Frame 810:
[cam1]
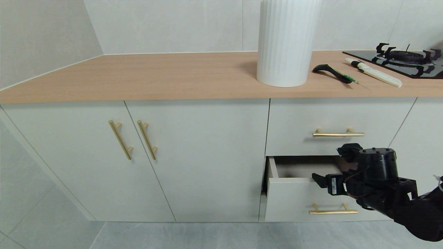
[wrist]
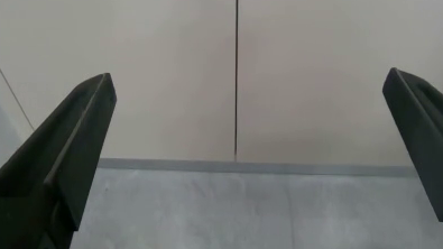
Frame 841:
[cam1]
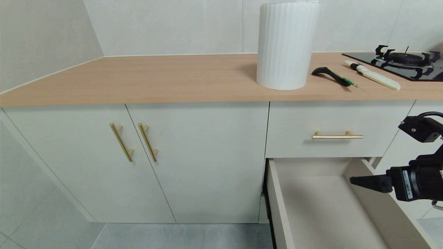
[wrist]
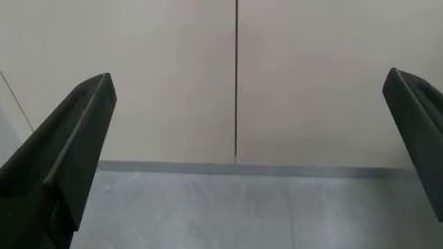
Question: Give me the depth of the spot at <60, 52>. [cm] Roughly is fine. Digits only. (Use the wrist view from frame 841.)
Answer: 54

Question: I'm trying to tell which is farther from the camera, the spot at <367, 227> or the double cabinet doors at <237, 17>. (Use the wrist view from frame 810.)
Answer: spot at <367, 227>

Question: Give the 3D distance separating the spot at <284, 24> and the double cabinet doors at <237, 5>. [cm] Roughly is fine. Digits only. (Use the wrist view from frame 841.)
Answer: 7

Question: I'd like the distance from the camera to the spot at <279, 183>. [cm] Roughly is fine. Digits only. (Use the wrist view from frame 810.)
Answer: 80

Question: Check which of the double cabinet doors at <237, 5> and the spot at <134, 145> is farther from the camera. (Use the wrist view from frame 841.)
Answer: spot at <134, 145>

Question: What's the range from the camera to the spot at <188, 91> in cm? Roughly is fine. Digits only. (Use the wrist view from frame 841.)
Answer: 59

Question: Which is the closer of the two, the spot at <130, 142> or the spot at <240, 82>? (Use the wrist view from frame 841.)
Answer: spot at <240, 82>

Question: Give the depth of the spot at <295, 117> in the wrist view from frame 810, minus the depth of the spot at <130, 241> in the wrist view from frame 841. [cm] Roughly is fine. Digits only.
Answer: -10

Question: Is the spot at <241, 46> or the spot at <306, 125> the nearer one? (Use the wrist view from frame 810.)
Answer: spot at <241, 46>

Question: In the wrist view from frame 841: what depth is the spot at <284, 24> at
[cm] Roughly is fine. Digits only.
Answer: 49

